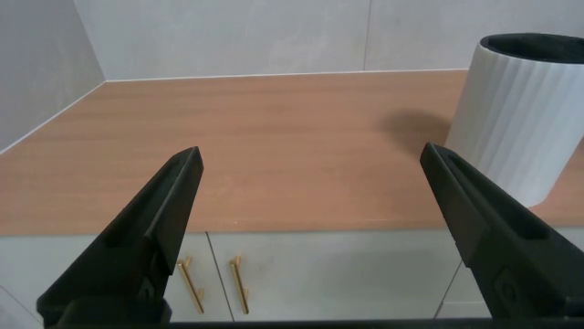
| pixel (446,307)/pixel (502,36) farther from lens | pixel (446,307) |
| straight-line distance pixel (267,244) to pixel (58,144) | 48.4 cm |
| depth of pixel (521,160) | 37.7 cm |
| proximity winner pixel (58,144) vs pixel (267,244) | pixel (267,244) |
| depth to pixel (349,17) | 81.7 cm |
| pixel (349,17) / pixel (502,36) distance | 48.6 cm |
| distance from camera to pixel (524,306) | 7.0 cm |
